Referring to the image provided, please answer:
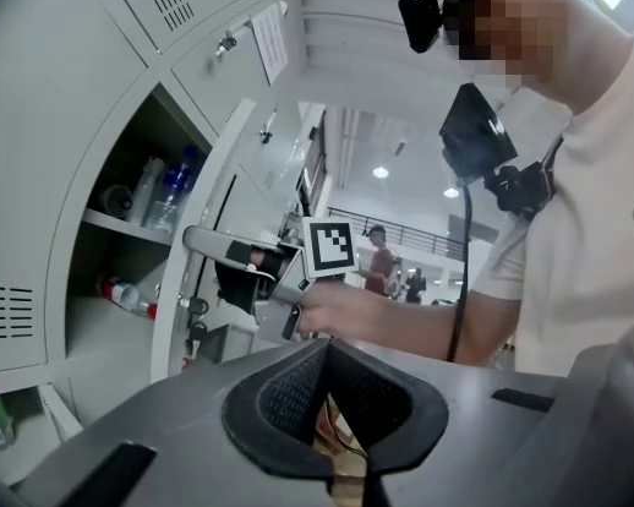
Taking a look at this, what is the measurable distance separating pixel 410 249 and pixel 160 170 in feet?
22.429

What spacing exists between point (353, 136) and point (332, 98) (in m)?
3.772

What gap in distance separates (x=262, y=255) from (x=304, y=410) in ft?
0.469

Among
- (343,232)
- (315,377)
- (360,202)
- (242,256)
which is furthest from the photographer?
(360,202)

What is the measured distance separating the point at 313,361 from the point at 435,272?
7.269m

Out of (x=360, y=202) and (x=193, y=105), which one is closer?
(x=193, y=105)

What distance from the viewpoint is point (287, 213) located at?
5.130ft

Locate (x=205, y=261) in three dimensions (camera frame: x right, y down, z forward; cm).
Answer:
(-27.7, 2.0, 42.3)

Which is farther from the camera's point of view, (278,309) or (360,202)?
(360,202)

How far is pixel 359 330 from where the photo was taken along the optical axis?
227 mm

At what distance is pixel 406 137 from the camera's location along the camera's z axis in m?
4.023

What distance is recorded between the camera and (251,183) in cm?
54.8

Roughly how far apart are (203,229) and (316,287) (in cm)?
13.7

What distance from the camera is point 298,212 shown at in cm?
160.9

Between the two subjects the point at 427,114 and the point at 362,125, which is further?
the point at 362,125

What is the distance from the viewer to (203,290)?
42.6 centimetres

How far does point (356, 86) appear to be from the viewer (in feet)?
3.766

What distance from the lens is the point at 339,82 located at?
116.3cm

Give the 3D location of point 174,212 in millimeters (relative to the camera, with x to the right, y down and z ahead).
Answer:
(-352, -99, 391)

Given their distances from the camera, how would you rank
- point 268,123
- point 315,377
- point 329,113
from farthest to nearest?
point 329,113 > point 268,123 > point 315,377

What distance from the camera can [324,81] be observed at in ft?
3.901

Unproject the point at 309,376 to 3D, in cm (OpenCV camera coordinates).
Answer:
(-0.5, 6.3, 8.6)

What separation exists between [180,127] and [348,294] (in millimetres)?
435
